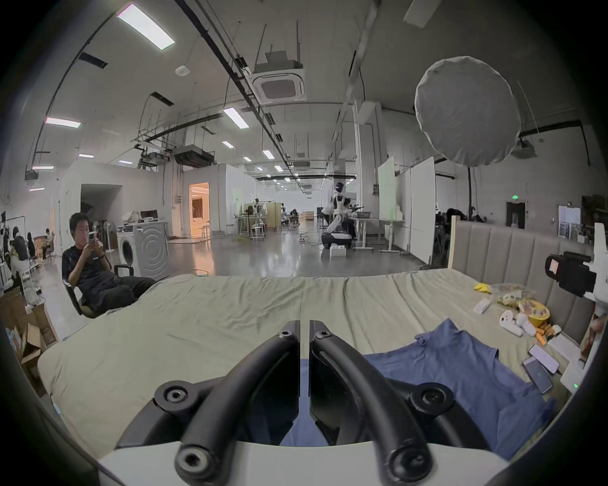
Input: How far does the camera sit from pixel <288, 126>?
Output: 5957 millimetres or so.
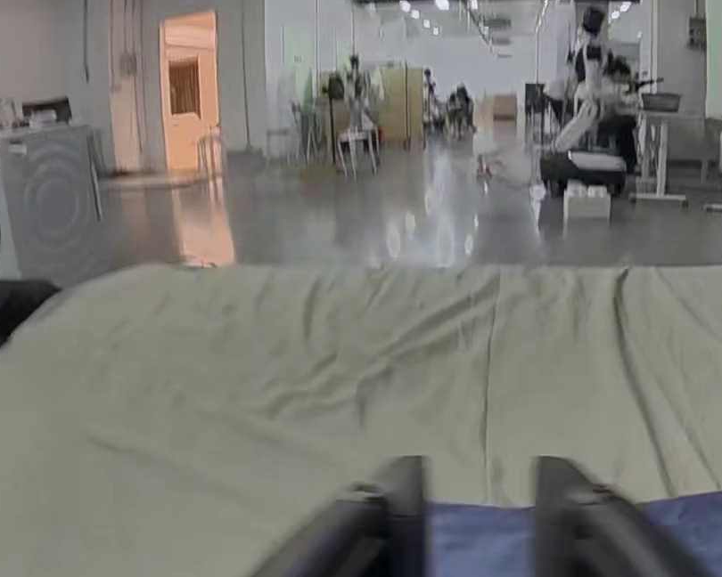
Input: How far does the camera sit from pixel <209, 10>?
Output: 6233 millimetres or so.
